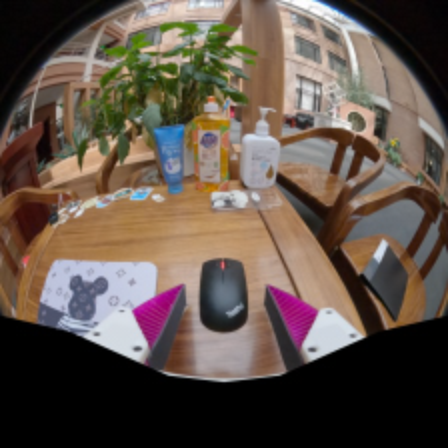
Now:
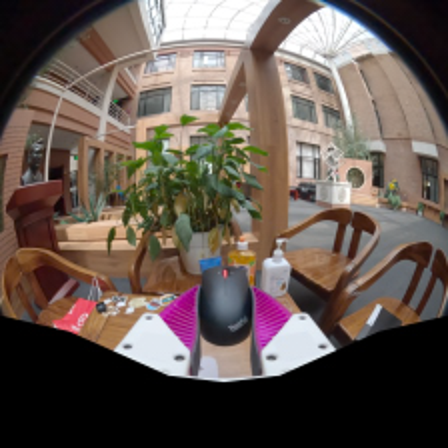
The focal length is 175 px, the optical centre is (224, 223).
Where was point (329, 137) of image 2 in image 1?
[332, 78]
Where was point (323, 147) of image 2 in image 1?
[325, 84]
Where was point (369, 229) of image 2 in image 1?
[372, 156]
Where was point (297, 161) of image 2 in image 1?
[296, 92]
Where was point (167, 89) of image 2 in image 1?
[158, 26]
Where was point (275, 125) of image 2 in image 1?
[270, 42]
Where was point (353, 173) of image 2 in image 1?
[354, 116]
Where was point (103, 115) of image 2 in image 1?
[88, 60]
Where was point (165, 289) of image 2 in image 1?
hidden
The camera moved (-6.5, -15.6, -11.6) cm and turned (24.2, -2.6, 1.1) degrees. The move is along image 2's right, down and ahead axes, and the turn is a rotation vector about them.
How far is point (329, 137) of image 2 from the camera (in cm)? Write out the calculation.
In image 1: (332, 78)
Lens distortion: too large to triangulate
Depth ≈ 662.1 cm
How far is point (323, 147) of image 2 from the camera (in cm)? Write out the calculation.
In image 1: (325, 84)
Lens distortion: too large to triangulate
Depth ≈ 675.9 cm
